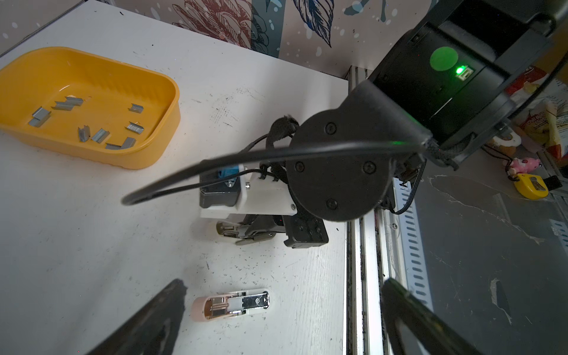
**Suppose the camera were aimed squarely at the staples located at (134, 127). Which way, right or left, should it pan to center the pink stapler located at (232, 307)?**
Right.

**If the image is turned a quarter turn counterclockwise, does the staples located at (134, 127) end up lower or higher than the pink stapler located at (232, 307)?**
Lower.

